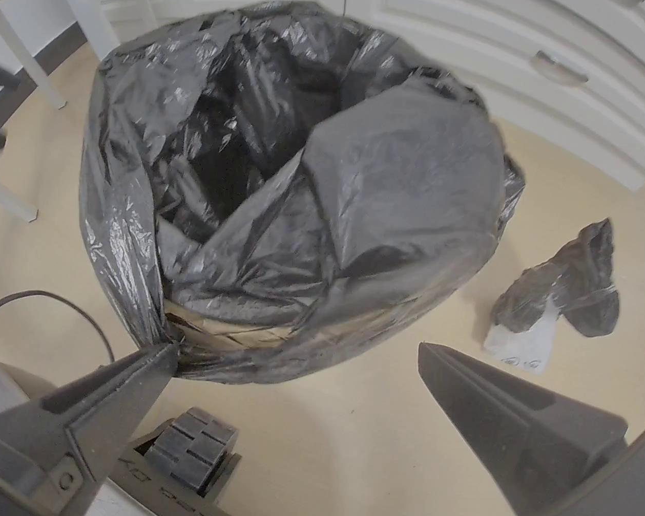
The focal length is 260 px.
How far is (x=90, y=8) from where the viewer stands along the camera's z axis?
0.428 feet

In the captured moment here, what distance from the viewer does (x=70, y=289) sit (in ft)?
1.014

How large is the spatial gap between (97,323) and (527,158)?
79.1 cm

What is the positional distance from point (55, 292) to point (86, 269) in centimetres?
7.5

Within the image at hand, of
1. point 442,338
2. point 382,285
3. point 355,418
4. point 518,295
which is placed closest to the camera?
point 382,285

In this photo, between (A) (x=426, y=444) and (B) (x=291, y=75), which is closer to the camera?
(B) (x=291, y=75)

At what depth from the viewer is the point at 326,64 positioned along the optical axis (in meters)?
0.174

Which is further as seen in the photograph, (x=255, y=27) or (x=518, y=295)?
(x=518, y=295)

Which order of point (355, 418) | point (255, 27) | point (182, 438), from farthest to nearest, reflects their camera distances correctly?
point (355, 418) > point (182, 438) > point (255, 27)

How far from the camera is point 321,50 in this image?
16.9 cm

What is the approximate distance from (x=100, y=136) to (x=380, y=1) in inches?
19.16

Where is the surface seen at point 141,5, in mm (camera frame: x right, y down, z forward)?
(-389, -543, 334)

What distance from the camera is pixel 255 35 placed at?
0.158 m

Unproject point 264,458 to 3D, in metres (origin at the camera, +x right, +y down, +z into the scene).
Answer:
(-0.060, 0.236, 0.270)

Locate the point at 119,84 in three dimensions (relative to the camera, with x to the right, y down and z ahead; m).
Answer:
(-0.105, -0.088, 0.095)

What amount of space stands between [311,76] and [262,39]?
0.167 feet

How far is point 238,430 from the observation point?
278mm

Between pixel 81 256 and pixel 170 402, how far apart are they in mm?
272

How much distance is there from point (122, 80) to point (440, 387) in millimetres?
200

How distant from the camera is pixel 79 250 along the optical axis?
1.079ft

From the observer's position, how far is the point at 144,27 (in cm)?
46.0

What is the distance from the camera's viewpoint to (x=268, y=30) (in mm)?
159

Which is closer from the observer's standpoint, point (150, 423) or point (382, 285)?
point (382, 285)
